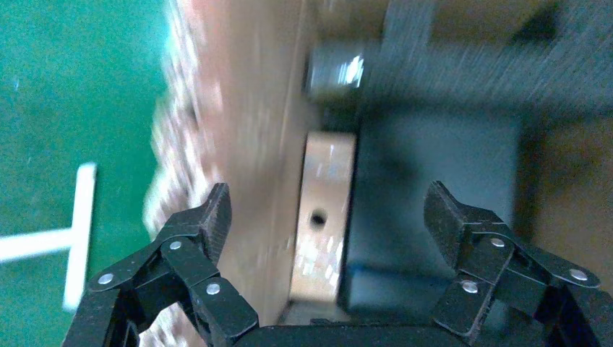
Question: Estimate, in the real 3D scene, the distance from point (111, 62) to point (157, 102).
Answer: 3.1 inches.

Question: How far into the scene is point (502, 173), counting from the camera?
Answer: 13.6 inches.

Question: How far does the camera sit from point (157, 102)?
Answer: 15.0 inches.

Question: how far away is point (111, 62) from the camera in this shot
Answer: 15.2 inches.

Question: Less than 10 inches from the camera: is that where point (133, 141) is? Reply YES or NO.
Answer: NO.

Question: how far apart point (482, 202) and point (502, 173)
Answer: 1.5 inches.

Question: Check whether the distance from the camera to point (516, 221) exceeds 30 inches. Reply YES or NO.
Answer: NO.

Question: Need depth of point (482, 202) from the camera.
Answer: 13.7 inches.

